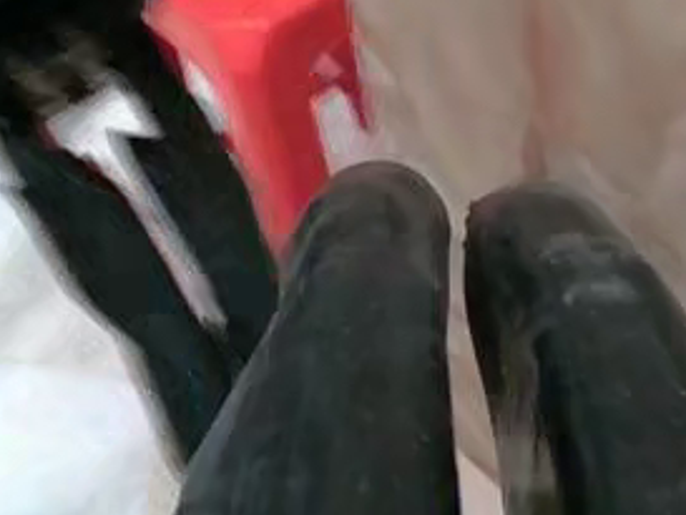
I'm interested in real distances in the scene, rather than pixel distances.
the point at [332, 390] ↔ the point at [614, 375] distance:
1.8 cm
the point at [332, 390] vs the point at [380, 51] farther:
The point at [380, 51]
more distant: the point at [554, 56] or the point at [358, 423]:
The point at [554, 56]
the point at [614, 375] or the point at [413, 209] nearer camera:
The point at [614, 375]
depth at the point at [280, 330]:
7.1 cm
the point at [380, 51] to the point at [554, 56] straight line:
16.3 cm
